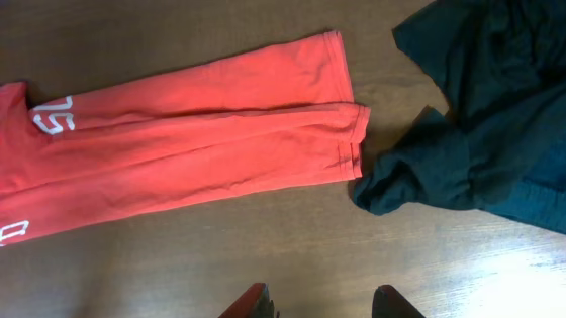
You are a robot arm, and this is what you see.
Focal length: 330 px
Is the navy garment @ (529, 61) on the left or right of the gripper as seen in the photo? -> right
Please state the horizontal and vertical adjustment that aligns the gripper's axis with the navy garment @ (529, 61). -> Right 0.223 metres and up 0.043 metres
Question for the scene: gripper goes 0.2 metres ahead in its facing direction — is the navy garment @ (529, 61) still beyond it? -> Yes
